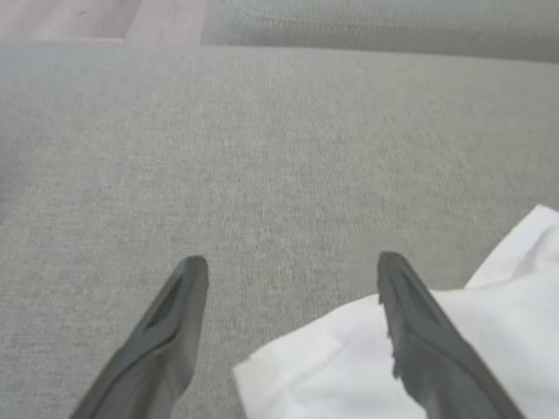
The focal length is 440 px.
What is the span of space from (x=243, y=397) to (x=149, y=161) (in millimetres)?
137

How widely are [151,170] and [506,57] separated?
0.459 meters

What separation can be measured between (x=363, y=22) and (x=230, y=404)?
17.86 inches

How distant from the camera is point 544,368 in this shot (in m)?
0.109

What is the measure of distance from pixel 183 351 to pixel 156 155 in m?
0.169

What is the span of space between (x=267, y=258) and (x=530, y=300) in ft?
0.337

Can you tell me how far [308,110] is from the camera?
0.274 metres

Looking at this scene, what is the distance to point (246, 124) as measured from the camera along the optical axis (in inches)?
10.29

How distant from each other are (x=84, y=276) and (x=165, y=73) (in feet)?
0.584

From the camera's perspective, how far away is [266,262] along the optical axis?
0.188 metres

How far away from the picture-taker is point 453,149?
248 millimetres

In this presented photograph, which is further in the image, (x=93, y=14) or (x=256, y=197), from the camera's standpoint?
(x=93, y=14)

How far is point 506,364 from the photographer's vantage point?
0.112 meters

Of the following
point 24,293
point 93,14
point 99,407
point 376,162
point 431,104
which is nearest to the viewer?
point 99,407

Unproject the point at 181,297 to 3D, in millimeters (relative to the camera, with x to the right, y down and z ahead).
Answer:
(-21, 19, 92)

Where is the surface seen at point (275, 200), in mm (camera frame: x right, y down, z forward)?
(-2, -4, 214)

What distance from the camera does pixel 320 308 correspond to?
6.79 inches

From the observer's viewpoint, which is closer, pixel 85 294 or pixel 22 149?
pixel 85 294

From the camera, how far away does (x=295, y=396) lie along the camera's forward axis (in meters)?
0.143

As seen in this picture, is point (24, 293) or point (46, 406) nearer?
point (46, 406)

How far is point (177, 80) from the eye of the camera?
0.301 meters

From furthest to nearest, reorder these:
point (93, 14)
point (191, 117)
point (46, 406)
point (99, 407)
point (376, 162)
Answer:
1. point (93, 14)
2. point (191, 117)
3. point (376, 162)
4. point (46, 406)
5. point (99, 407)

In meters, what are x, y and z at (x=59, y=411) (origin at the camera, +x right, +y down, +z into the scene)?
(-0.074, 0.068, 0.144)
